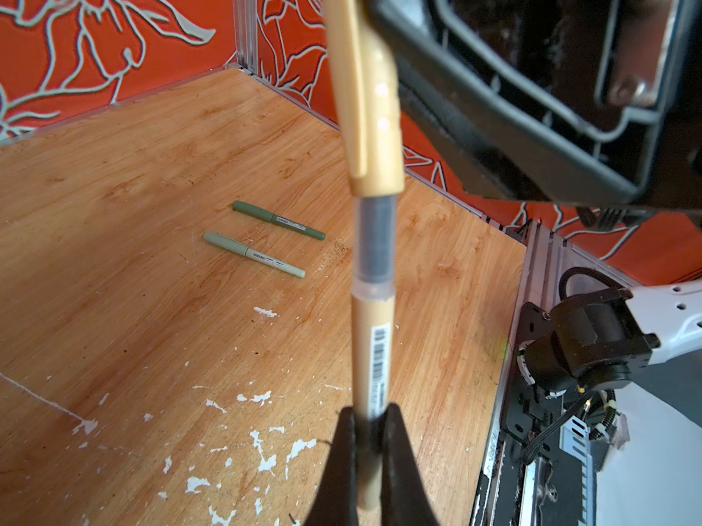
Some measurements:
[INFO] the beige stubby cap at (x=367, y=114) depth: 59 mm.
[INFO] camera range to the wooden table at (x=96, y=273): 349 mm.
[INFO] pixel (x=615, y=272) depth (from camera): 564 mm.
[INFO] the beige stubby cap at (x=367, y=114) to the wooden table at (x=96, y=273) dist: 411 mm.
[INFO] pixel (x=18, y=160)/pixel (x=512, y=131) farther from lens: Pixel (x=18, y=160).
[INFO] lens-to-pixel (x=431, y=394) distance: 355 mm.
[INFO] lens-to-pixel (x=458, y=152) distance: 88 mm.
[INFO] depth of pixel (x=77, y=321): 320 mm.
